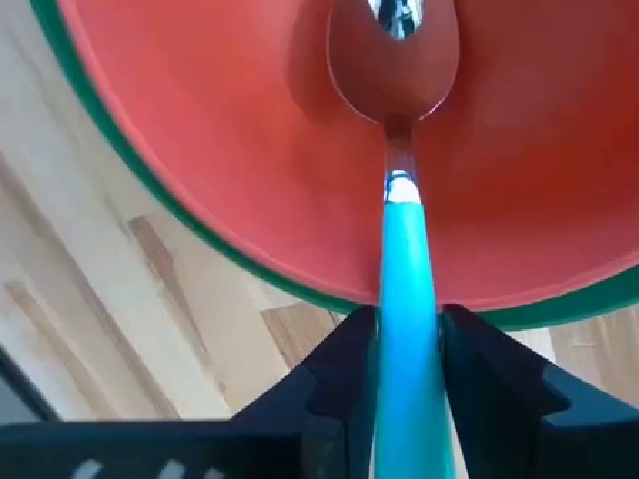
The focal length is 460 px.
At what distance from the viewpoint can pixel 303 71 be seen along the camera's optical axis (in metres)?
0.167

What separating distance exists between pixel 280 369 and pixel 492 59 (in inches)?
7.32

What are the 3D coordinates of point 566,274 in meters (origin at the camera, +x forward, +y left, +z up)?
(0.106, -0.060, -0.008)

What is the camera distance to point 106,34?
11.3 centimetres

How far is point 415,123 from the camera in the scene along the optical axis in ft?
0.570

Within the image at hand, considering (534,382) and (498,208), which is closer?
(534,382)

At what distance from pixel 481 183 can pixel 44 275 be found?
0.239m

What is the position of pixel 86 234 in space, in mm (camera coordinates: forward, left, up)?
(247, 117, 2)

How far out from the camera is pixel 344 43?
17.1cm

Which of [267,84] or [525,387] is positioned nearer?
[525,387]

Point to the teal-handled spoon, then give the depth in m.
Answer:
(397,73), 0.171 m

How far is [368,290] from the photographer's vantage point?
0.123 meters

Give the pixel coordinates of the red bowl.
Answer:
[561, 130]

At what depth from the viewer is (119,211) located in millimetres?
234

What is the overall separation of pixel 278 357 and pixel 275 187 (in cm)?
13.5

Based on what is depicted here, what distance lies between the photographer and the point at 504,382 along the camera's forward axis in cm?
6.6

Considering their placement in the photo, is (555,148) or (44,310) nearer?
(555,148)

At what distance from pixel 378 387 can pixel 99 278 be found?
0.208m

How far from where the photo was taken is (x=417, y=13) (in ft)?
0.526
